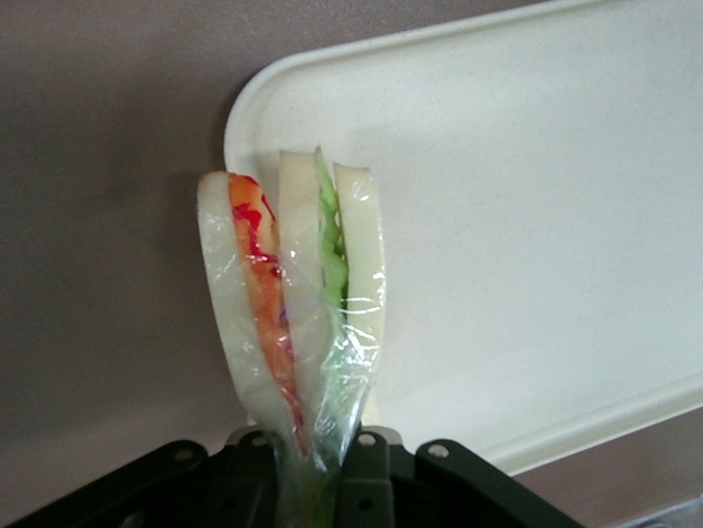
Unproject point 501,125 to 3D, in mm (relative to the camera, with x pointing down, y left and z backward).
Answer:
(-62, -64, -184)

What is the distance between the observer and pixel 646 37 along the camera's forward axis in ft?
0.600

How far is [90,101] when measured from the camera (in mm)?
147

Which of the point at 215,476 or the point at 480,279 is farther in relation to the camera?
the point at 480,279

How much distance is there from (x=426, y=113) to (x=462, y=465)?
0.132m

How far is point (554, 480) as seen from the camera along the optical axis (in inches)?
12.87

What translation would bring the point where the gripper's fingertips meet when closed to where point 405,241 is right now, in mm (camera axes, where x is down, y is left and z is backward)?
(-65, -36, -33)

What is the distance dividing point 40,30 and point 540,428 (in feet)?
1.071

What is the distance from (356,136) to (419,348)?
4.53 inches

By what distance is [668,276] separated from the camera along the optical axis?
0.252m

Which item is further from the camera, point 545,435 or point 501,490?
point 545,435

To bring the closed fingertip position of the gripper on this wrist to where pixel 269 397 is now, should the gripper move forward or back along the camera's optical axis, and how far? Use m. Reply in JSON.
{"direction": "back", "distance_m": 0.053}

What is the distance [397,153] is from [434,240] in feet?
0.150

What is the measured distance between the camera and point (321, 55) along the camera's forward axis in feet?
0.509

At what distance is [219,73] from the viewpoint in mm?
152

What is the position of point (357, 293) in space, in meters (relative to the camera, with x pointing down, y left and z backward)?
(0.006, -0.001, -0.117)

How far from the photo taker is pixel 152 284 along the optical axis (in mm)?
181

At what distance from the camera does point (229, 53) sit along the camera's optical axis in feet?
0.492

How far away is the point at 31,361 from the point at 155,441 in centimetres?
7.1

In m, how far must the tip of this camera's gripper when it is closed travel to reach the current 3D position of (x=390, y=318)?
0.065

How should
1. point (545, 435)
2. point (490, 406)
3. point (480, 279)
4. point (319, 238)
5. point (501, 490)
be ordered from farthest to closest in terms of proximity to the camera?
point (545, 435), point (490, 406), point (480, 279), point (319, 238), point (501, 490)

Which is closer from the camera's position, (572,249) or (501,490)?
(501,490)

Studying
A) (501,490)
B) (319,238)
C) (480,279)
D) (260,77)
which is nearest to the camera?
(501,490)

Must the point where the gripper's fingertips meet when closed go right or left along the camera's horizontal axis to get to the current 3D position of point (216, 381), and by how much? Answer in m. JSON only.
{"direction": "left", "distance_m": 0.056}

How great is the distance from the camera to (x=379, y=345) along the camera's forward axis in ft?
0.394

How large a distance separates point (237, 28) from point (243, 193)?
2.74 inches

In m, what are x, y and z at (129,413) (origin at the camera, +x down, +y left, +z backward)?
(0.070, 0.111, -0.208)
